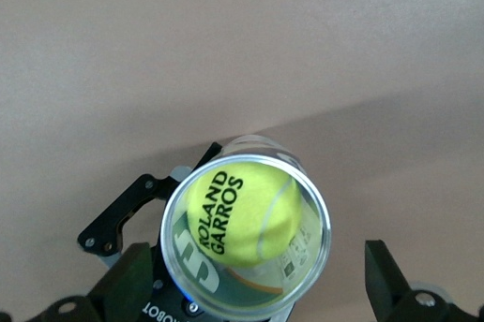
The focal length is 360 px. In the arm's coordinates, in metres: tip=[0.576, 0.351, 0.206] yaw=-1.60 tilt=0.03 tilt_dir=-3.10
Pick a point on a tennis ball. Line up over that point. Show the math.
Tennis ball: pixel (244, 205)
Spot straight below the gripper: (260, 231)
Error right in the picture ≈ -0.008 m
Error up in the picture ≈ 0.014 m
Picture right, in the arm's axes = (cos(yaw), sin(yaw)) = (cos(-1.60), sin(-1.60)) = (-0.029, -1.000)
Picture up, in the arm's axes = (-sin(yaw), cos(yaw)) = (1.000, -0.029)
Move = error right × picture right + error up × picture up = -0.008 × (-0.029, -1.000) + 0.014 × (1.000, -0.029) = (0.014, 0.008) m
New position = tip + move = (0.576, 0.351) + (0.014, 0.008) = (0.590, 0.359) m
Length of the move = √(0.014² + 0.008²) = 0.016 m
Lined up to begin with (within 0.02 m)? 0.016 < 0.02, so yes
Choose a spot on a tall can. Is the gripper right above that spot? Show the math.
Tall can: pixel (237, 294)
Spot straight below the gripper: (260, 231)
Error right in the picture ≈ -0.012 m
Error up in the picture ≈ -0.032 m
Picture right, in the arm's axes = (cos(yaw), sin(yaw)) = (cos(-1.60), sin(-1.60)) = (-0.029, -1.000)
Picture up, in the arm's axes = (-sin(yaw), cos(yaw)) = (1.000, -0.029)
Move = error right × picture right + error up × picture up = -0.012 × (-0.029, -1.000) + (-0.032) × (1.000, -0.029) = (-0.032, 0.013) m
New position = tip + move = (0.576, 0.351) + (-0.032, 0.013) = (0.544, 0.364) m
Length of the move = √((-0.032)² + 0.013²) = 0.035 m
Lined up (within 0.02 m)? 0.035 ≥ 0.02, so no
